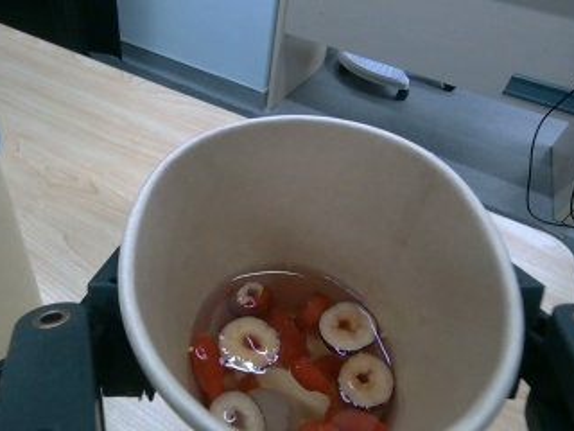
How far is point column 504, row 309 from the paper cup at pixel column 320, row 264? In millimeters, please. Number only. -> 70
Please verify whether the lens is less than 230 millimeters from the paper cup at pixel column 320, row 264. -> yes
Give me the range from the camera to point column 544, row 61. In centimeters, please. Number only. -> 116.8
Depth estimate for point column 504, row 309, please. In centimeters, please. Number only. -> 7.2
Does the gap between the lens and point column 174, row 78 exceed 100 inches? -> no
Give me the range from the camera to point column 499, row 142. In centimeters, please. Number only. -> 174.1
